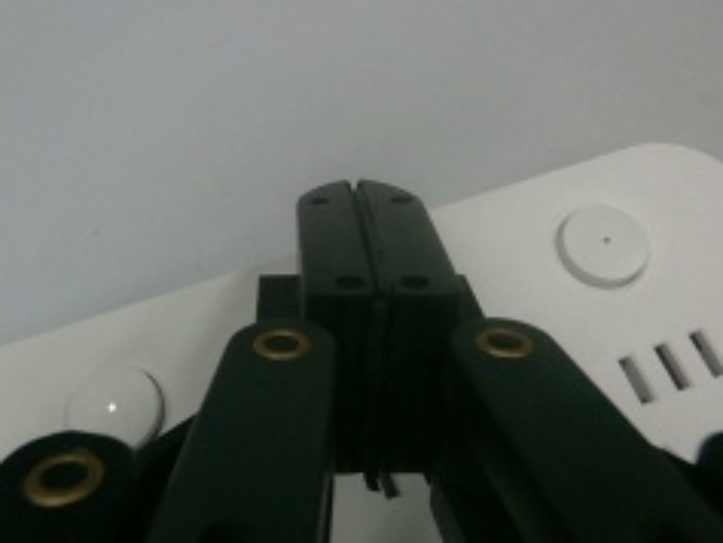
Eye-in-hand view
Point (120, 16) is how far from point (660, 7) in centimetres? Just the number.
14.7
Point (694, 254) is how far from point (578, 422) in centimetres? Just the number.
6.8
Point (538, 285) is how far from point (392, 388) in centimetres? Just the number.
4.4
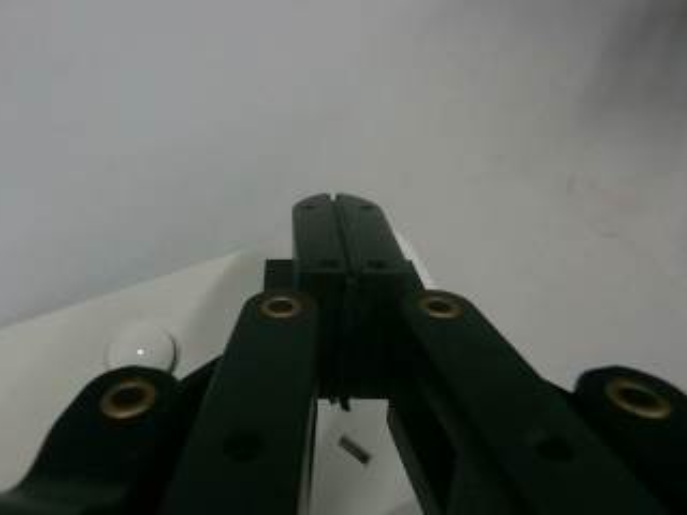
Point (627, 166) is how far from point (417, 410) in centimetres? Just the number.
18.4
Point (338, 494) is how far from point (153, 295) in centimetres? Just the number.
6.1
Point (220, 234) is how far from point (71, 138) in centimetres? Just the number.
6.4
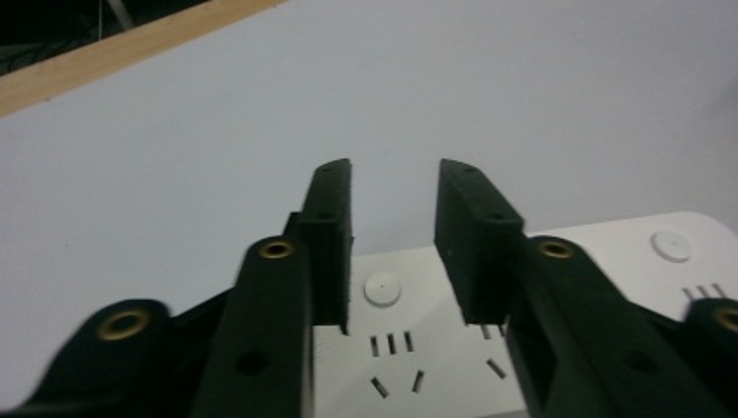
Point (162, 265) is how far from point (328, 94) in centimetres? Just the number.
16.5
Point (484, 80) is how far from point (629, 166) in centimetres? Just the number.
11.7
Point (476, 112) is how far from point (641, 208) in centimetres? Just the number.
11.8
